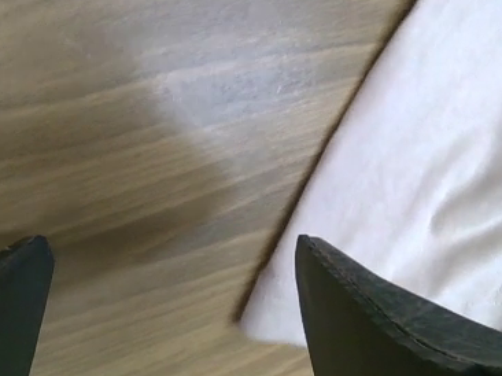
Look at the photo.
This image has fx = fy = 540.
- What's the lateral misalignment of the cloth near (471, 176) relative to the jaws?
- From here, 11 cm right.
